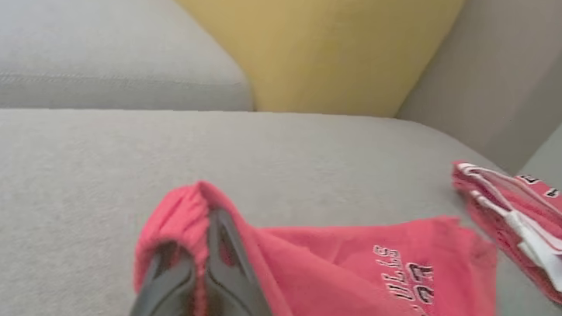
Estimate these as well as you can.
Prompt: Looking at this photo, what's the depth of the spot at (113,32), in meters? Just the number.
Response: 0.589

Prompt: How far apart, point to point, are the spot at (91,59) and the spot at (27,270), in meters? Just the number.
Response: 0.411

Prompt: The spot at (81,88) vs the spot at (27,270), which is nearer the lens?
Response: spot at (27,270)

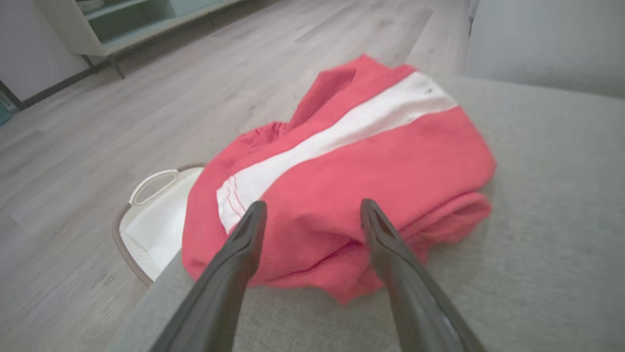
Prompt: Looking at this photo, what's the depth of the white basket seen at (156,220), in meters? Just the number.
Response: 0.528

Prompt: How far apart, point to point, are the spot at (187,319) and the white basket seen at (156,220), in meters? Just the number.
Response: 0.572

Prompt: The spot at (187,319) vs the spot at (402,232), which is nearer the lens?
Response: spot at (187,319)

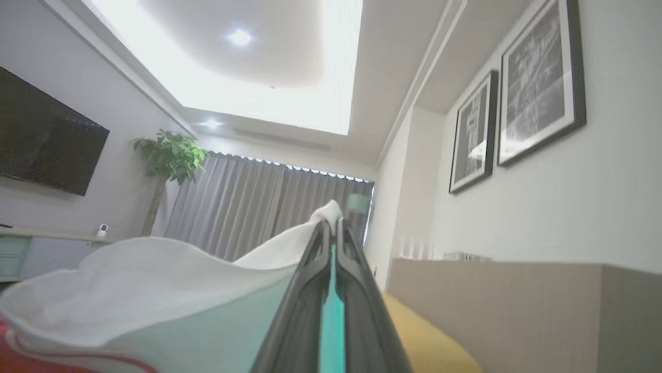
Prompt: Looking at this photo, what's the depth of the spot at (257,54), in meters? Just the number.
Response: 2.360

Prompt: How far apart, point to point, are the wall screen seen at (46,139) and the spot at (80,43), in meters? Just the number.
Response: 0.959

